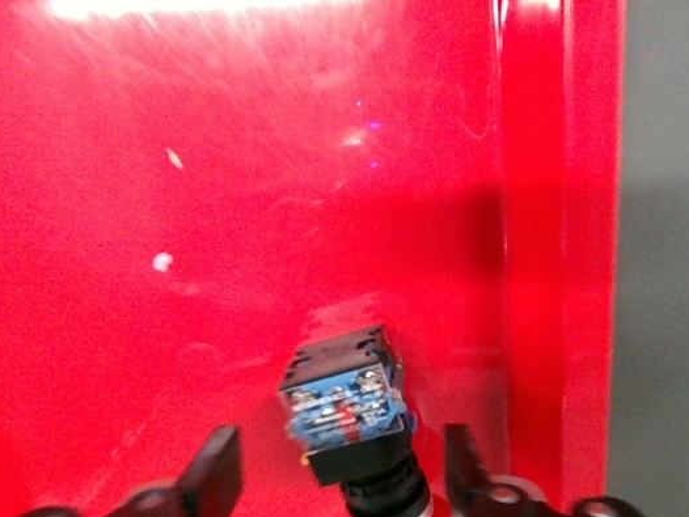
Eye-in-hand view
The red-capped button at x=351, y=436 is at a depth of 15.6 centimetres.
Looking through the camera, pixel x=50, y=388 is about 19.1 centimetres away.
The depth of the tray at x=215, y=220 is 16.8 centimetres.
Between pixel x=131, y=249 and pixel x=548, y=117, the one closer to the camera is pixel x=548, y=117.
The depth of pixel x=651, y=369 is 17.2 centimetres.
The camera sees pixel x=329, y=499 at a depth of 19.7 centimetres.
